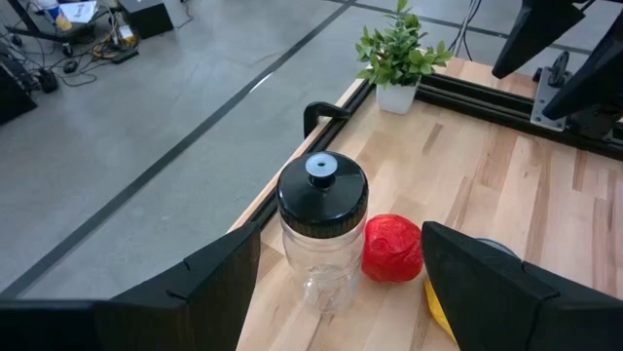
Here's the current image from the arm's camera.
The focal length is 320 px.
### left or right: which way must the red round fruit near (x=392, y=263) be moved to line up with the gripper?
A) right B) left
B

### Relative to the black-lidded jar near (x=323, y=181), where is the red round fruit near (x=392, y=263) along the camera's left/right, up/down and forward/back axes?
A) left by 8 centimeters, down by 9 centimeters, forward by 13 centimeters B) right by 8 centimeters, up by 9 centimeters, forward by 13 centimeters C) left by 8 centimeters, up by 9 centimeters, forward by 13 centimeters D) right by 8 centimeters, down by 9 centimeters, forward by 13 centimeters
D

